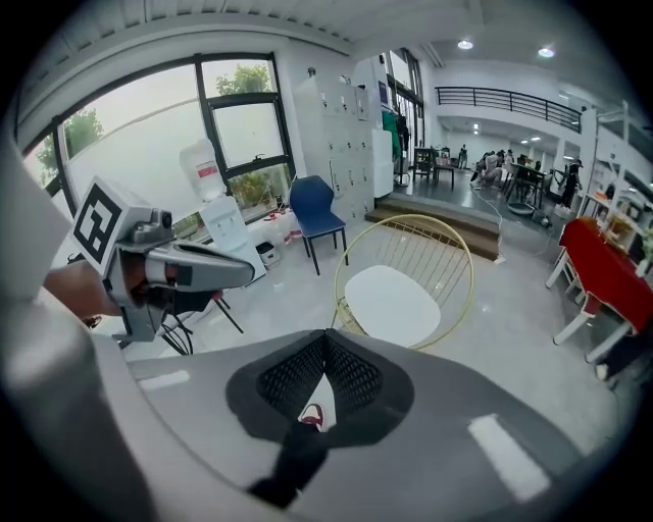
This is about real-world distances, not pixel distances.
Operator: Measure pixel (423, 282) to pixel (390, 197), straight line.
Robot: 5.6 feet
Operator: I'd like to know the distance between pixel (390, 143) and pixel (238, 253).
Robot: 8.2 feet
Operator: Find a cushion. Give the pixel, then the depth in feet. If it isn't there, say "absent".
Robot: (393, 303), 1.8 feet
